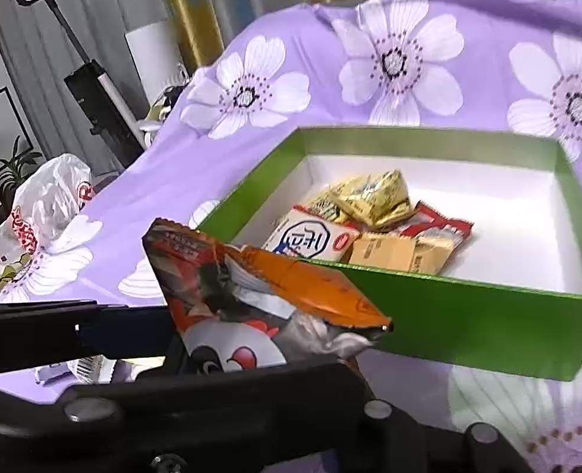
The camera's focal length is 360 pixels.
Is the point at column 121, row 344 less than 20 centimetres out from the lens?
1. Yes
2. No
1.

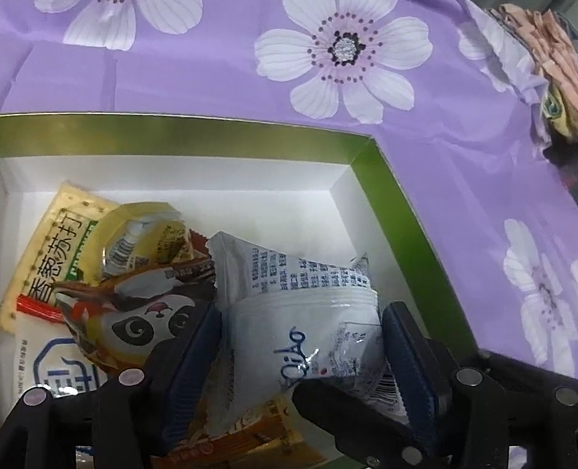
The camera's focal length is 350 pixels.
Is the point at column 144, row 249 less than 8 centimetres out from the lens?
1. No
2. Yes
1.

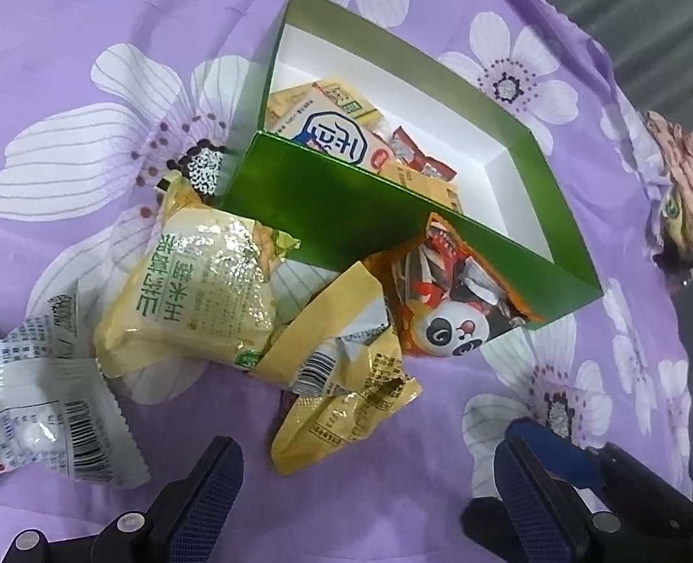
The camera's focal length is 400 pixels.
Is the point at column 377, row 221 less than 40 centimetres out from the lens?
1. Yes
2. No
1.

